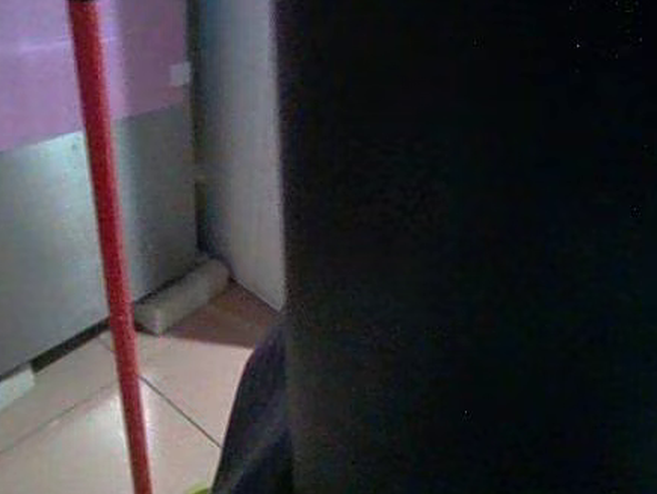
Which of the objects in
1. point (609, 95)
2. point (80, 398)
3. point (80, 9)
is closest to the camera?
point (609, 95)

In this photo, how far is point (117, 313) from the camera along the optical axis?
63.6cm

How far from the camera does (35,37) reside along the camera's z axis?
2.621 feet

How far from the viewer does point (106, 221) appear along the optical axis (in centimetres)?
57.4

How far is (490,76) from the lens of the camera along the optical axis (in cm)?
4.9

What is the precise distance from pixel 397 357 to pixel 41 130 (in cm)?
92.3

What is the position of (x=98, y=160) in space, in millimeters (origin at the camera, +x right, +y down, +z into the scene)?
(-201, -77, 540)

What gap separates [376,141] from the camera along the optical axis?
0.05 metres

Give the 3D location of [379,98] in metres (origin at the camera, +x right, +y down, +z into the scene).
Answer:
(0.004, -0.013, 0.051)

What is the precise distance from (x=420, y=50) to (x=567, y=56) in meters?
0.01

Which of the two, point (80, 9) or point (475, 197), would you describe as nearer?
point (475, 197)

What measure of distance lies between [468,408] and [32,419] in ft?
3.80

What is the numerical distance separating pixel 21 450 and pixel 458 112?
114.6 centimetres

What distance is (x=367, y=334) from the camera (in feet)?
0.21

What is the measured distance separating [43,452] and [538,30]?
3.743ft

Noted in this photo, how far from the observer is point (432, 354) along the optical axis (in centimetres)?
6.2

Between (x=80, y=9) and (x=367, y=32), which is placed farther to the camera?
(x=80, y=9)

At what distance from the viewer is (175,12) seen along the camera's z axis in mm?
951

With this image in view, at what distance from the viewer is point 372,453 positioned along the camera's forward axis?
0.07m

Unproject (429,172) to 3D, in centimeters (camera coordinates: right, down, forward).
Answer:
(0.9, -0.7, 5.3)

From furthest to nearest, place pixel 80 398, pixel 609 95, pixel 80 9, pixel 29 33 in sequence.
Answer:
pixel 80 398
pixel 29 33
pixel 80 9
pixel 609 95

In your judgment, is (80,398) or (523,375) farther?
(80,398)
